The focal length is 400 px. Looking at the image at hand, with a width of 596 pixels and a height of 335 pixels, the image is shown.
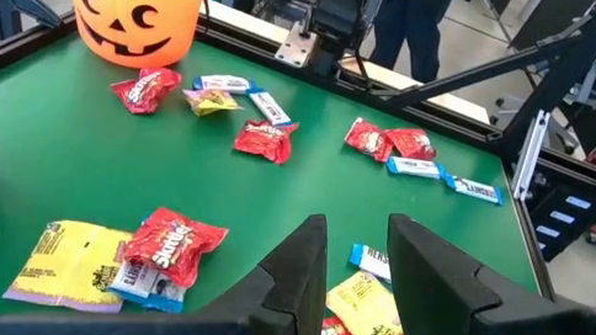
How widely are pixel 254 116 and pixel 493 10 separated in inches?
217.56

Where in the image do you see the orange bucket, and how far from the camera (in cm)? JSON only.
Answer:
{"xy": [139, 6], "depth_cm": 50.2}

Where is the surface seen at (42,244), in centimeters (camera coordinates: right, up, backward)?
(-21.4, -6.5, -34.9)

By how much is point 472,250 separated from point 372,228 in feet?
0.460

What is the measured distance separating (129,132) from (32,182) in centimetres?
11.8

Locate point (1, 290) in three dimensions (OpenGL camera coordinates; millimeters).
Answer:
(-227, -94, -321)

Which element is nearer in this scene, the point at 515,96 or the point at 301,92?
the point at 301,92

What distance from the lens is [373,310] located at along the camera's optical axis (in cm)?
38.5

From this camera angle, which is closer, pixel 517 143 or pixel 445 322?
pixel 445 322

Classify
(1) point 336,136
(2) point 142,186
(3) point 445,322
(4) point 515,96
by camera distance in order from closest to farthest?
(3) point 445,322
(2) point 142,186
(1) point 336,136
(4) point 515,96

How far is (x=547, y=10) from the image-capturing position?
369.5 centimetres

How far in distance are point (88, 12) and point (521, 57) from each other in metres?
0.613

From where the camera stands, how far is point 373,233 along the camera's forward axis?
475 millimetres

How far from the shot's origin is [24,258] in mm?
344

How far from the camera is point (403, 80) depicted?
2.631 feet

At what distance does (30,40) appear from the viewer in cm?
53.8

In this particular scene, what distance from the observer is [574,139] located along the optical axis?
10.271ft

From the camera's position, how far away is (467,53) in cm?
362.0
